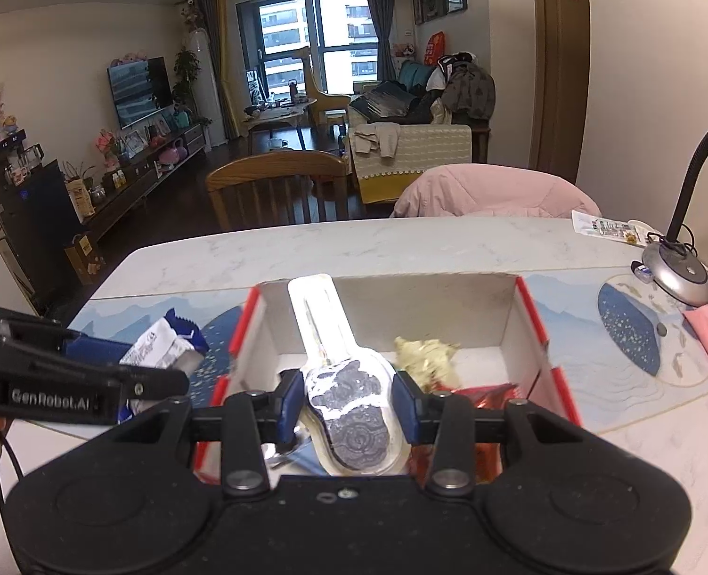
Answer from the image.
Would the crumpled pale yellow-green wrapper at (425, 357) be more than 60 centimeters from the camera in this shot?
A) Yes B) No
B)
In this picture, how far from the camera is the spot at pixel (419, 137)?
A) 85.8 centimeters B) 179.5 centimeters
B)
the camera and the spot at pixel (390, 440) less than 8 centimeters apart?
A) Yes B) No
B)
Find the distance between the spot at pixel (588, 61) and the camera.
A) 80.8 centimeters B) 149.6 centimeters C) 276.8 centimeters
B)
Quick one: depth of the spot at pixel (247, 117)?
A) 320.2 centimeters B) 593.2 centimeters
A)
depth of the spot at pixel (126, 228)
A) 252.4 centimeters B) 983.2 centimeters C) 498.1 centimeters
A)
